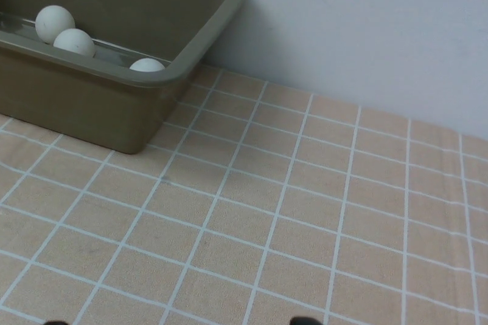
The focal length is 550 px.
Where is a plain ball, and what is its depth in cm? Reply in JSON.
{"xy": [55, 20], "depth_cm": 55.0}
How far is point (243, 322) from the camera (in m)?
0.347
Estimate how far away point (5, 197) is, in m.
0.405
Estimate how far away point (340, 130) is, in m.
0.524
